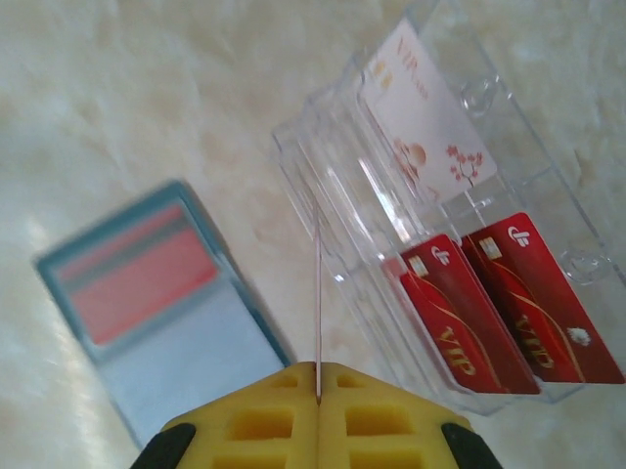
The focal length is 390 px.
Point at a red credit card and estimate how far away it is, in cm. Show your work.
Location: (522, 277)
Endpoints: (492, 226), (583, 382)
Size in the image = sqrt((583 - 492)^2 + (382 - 226)^2) = 181 px
True size: about 8.3 cm
Depth = focal length * true size / size in the image = 390 * 8.3 / 181 = 17.9 cm
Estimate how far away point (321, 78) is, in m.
0.276
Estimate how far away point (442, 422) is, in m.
0.064
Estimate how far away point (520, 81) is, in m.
0.286
